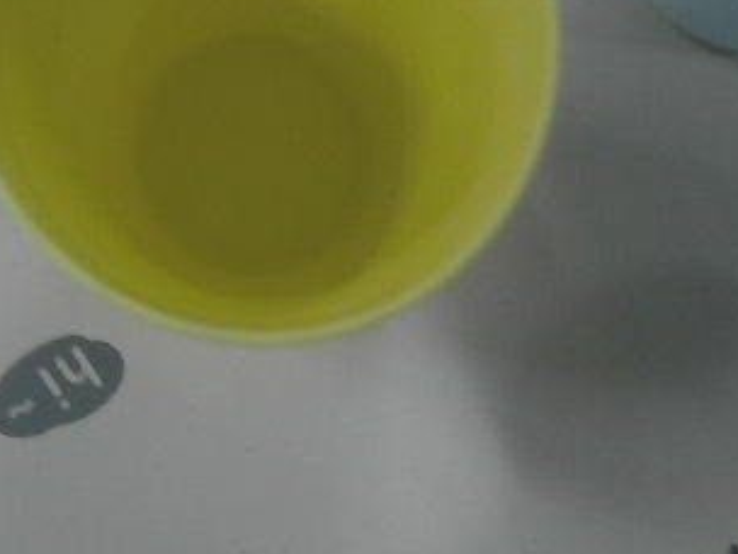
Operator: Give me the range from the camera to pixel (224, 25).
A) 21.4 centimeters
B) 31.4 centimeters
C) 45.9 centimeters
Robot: A
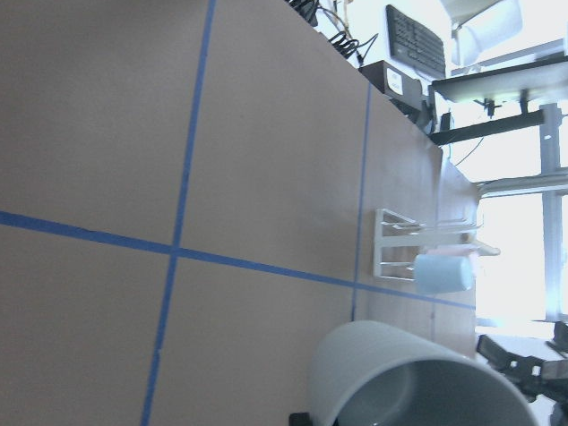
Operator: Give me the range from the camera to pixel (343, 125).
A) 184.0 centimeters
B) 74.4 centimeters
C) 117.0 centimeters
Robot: B
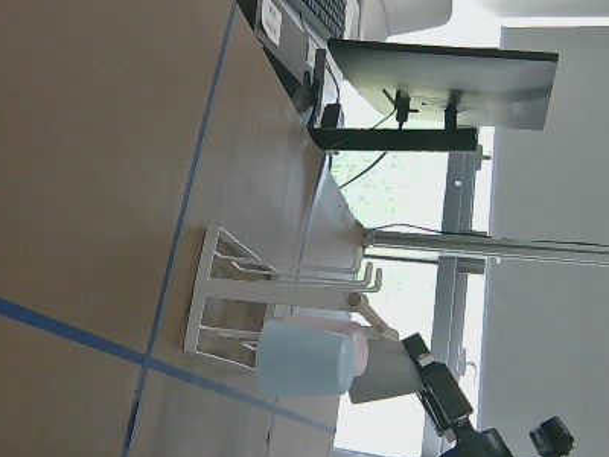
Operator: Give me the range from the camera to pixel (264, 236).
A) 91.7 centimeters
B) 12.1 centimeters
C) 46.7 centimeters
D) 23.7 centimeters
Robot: A
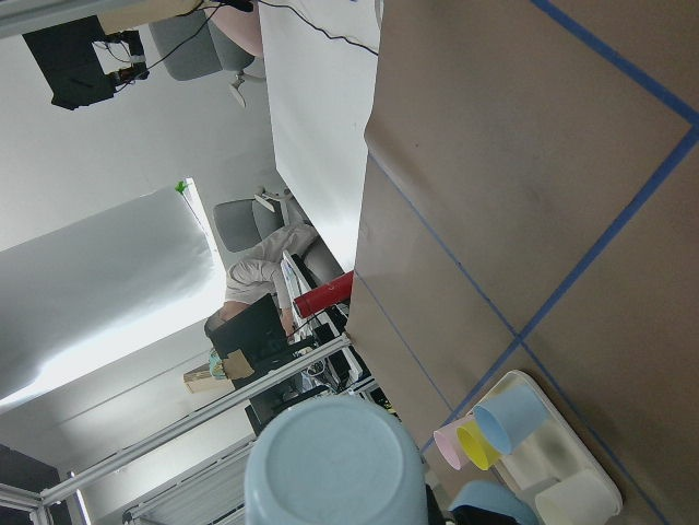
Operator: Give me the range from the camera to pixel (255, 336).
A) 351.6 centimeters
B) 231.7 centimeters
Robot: B
